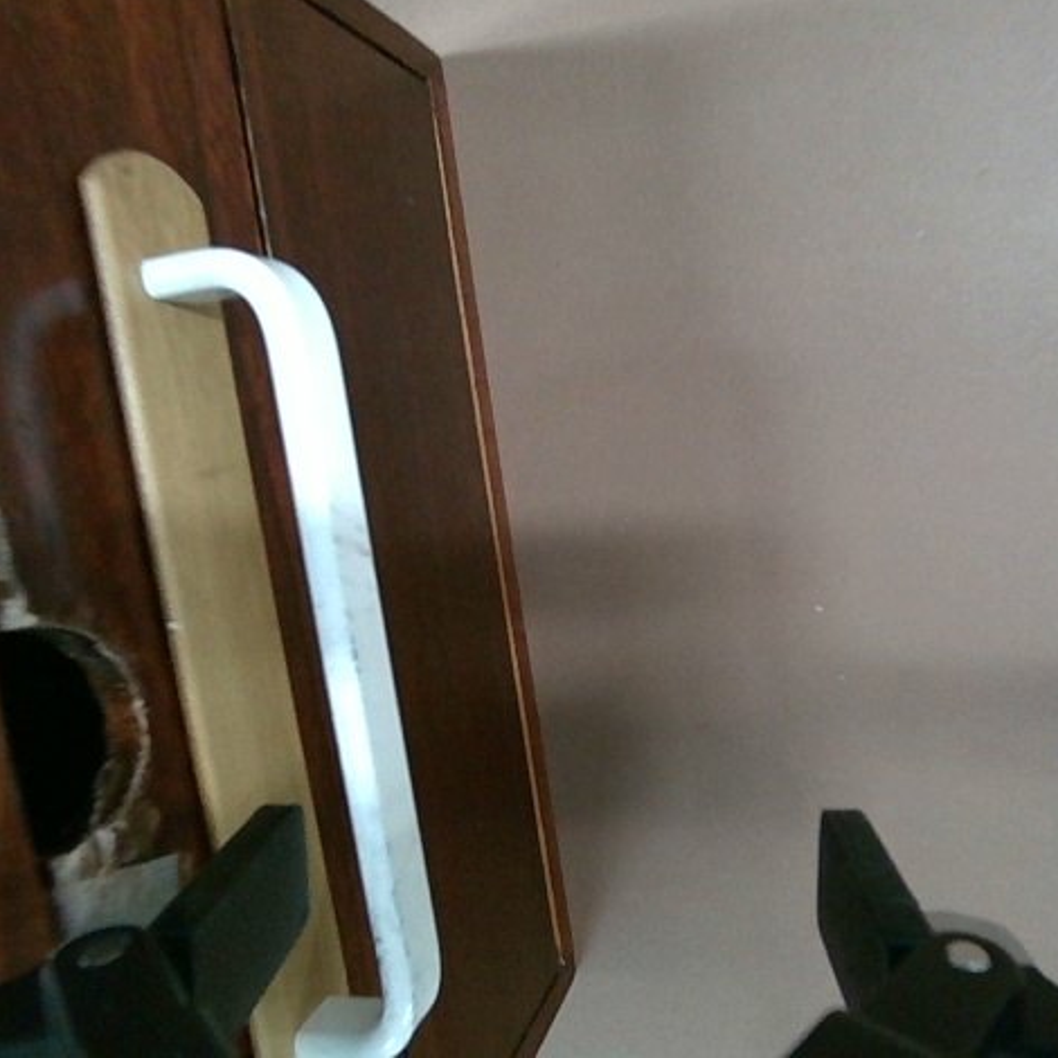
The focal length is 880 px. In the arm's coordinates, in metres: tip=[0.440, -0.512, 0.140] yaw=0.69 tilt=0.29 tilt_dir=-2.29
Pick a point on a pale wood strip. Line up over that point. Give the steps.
Pale wood strip: at (172, 563)
Going straight down, the gripper lands at: (707, 647)
Error right in the picture ≈ -0.071 m
Error up in the picture ≈ 0.056 m
Picture right, in the arm's axes = (cos(yaw), sin(yaw)) = (cos(0.69), sin(0.69)) = (0.771, 0.637)
Picture up, in the arm's axes = (-sin(yaw), cos(yaw)) = (-0.637, 0.771)
Move = error right * picture right + error up * picture up = -0.071 * (0.771, 0.637) + 0.056 * (-0.637, 0.771) = (-0.090, -0.002) m
Target = tip + move = (0.440, -0.512) + (-0.090, -0.002) = (0.350, -0.514) m
Distance to move = sqrt((-0.090)^2 + (-0.002)^2) = 0.090 m
Lined up to begin with (within 0.02 m)? 0.090 >= 0.02, so no
